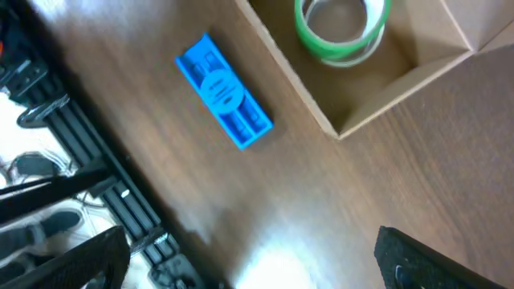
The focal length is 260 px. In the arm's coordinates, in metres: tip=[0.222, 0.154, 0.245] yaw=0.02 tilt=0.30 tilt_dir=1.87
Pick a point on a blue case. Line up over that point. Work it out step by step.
Blue case: pixel (238, 112)
Where the gripper would land: (272, 143)
Error right in the image ~ -0.043 m
Error up in the image ~ 0.041 m
Image right, in the arm's axes = (cos(yaw), sin(yaw)) = (cos(0.02), sin(0.02)) = (1.000, 0.020)
Image up, in the arm's axes = (-sin(yaw), cos(yaw)) = (-0.020, 1.000)
Move = error right * image right + error up * image up = -0.043 * (1.000, 0.020) + 0.041 * (-0.020, 1.000) = (-0.044, 0.040) m
Goal = tip + move = (0.222, 0.154) + (-0.044, 0.040) = (0.178, 0.194) m
Distance to move = sqrt((-0.044)**2 + 0.040**2) = 0.059 m
Lined up before the move (within 0.02 m)? 0.059 >= 0.02, so no
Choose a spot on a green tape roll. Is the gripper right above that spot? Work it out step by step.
Green tape roll: pixel (331, 51)
Where the gripper would land: (272, 143)
Error right in the image ~ 0.065 m
Error up in the image ~ 0.111 m
Image right, in the arm's axes = (cos(yaw), sin(yaw)) = (cos(0.02), sin(0.02)) = (1.000, 0.020)
Image up, in the arm's axes = (-sin(yaw), cos(yaw)) = (-0.020, 1.000)
Move = error right * image right + error up * image up = 0.065 * (1.000, 0.020) + 0.111 * (-0.020, 1.000) = (0.063, 0.112) m
Goal = tip + move = (0.222, 0.154) + (0.063, 0.112) = (0.285, 0.266) m
Distance to move = sqrt(0.063**2 + 0.112**2) = 0.129 m
Lined up (within 0.02 m)? 0.129 >= 0.02, so no
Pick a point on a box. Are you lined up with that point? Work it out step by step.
Box: pixel (439, 30)
Where the gripper would land: (272, 143)
Error right in the image ~ 0.154 m
Error up in the image ~ 0.119 m
Image right, in the arm's axes = (cos(yaw), sin(yaw)) = (cos(0.02), sin(0.02)) = (1.000, 0.020)
Image up, in the arm's axes = (-sin(yaw), cos(yaw)) = (-0.020, 1.000)
Move = error right * image right + error up * image up = 0.154 * (1.000, 0.020) + 0.119 * (-0.020, 1.000) = (0.152, 0.122) m
Goal = tip + move = (0.222, 0.154) + (0.152, 0.122) = (0.374, 0.276) m
Distance to move = sqrt(0.152**2 + 0.122**2) = 0.195 m
Lined up (within 0.02 m)? 0.195 >= 0.02, so no
